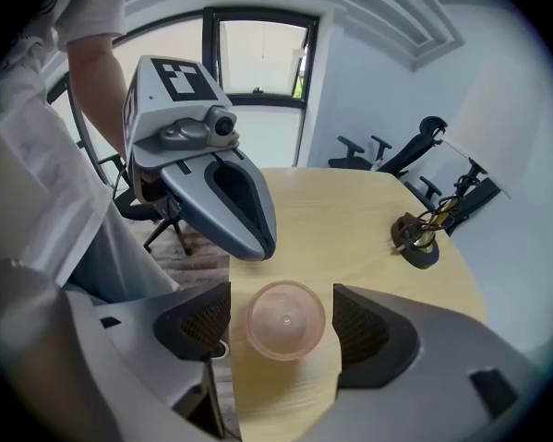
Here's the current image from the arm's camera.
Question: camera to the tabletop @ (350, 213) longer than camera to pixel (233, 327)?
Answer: Yes.

